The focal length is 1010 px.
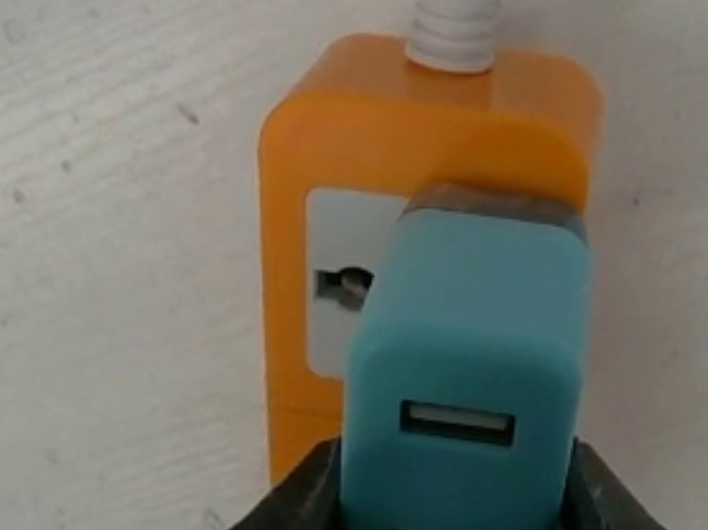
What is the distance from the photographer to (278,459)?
17.4 centimetres

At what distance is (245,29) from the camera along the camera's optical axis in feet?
0.677

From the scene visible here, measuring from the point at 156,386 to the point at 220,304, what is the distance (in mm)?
26

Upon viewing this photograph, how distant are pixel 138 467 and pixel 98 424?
0.014 m

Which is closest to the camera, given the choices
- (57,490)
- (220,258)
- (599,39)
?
(599,39)

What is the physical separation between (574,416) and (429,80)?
0.191ft

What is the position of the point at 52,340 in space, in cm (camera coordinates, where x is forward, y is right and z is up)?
(23.3, -6.8, -1.7)

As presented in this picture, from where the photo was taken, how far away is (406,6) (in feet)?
0.651

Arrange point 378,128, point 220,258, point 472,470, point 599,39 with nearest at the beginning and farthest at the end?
point 472,470 < point 378,128 < point 599,39 < point 220,258

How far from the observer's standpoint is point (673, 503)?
0.213 m

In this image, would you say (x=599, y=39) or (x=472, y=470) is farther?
(x=599, y=39)

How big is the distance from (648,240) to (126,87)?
11.1 centimetres

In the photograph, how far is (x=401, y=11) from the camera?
199 millimetres

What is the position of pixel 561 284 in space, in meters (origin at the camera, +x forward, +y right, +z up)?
(0.124, 0.026, -0.002)

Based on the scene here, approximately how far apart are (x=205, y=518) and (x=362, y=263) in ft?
0.360

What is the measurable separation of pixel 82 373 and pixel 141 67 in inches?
2.77

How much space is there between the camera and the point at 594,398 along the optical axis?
0.691ft

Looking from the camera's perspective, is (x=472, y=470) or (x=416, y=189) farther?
(x=416, y=189)

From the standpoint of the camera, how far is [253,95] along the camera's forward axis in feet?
0.687

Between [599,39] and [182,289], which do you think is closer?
[599,39]

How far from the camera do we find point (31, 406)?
0.785ft

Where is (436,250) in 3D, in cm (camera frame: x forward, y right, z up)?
(12.9, 1.1, 0.2)

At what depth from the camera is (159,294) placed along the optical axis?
8.86 inches
